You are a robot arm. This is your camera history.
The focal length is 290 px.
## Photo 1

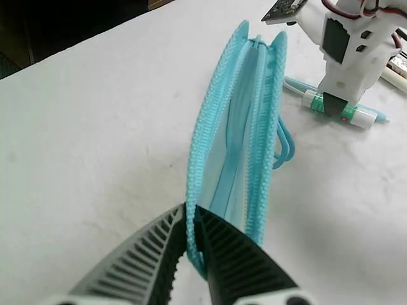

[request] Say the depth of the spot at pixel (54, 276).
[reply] Looks like 297 mm.
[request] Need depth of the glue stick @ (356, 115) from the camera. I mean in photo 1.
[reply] About 294 mm from the camera.
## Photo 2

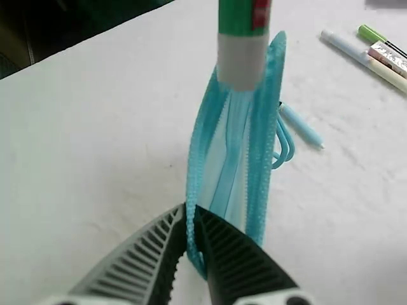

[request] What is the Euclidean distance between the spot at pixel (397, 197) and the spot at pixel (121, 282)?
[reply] Close to 275 mm.
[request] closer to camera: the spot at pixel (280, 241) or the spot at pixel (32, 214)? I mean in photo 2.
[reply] The nearer one is the spot at pixel (280, 241).
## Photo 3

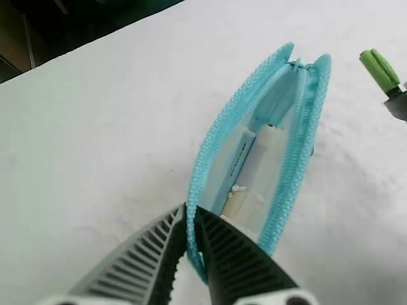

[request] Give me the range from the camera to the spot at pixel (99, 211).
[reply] Roughly 311 mm from the viewpoint.
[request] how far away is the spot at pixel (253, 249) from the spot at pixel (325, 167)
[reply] About 220 mm apart.
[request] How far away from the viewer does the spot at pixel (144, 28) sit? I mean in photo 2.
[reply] About 364 mm.
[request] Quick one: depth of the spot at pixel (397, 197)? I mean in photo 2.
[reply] 266 mm or so.
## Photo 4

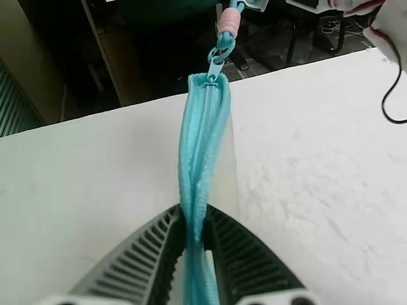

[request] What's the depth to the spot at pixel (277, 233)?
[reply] It's about 336 mm away.
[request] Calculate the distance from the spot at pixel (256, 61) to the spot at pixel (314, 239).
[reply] Looks like 1557 mm.
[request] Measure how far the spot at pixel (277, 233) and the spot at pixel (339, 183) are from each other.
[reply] Roughly 109 mm.
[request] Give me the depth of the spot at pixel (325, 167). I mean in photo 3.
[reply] 286 mm or so.
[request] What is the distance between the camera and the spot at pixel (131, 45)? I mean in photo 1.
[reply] 361 mm or so.
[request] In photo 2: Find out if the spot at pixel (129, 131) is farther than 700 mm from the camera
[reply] no
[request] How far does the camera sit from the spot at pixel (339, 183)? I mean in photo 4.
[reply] Estimated at 371 mm.
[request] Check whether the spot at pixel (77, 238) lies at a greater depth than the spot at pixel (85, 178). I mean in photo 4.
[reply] no
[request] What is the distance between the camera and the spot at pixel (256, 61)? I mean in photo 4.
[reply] I'd say 1736 mm.
